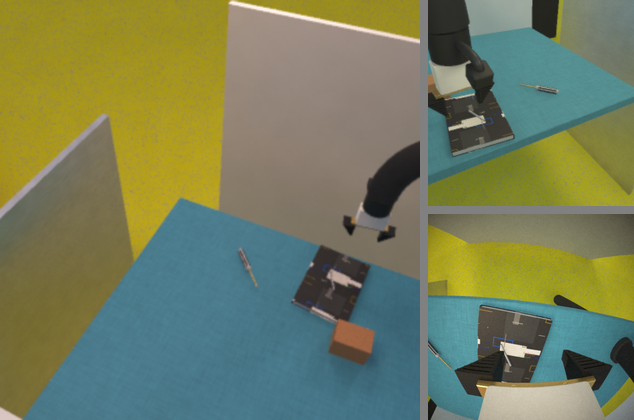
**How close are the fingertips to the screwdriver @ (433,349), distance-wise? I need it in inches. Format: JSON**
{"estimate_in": 11.9}

